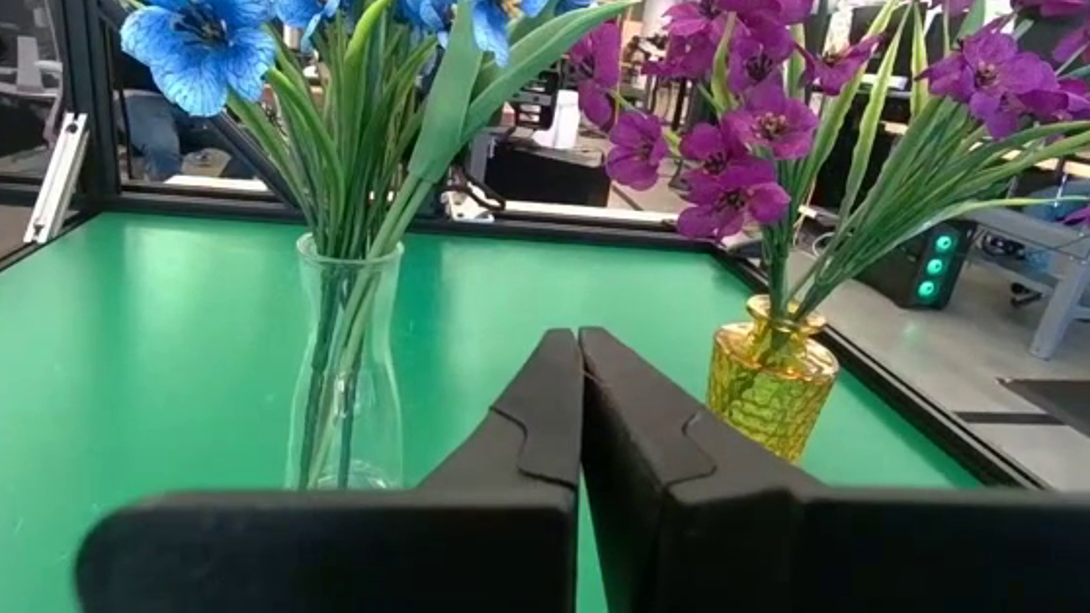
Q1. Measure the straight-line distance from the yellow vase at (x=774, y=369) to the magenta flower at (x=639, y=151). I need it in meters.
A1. It comes to 0.191 m.

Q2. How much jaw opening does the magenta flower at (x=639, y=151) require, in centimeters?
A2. Somewhere near 2.1 cm.

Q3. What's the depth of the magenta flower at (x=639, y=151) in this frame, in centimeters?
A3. Around 24.9 cm.

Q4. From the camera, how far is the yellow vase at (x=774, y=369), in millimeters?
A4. About 367 mm.

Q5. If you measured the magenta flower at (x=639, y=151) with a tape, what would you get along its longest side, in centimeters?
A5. I'd say 2.9 cm.

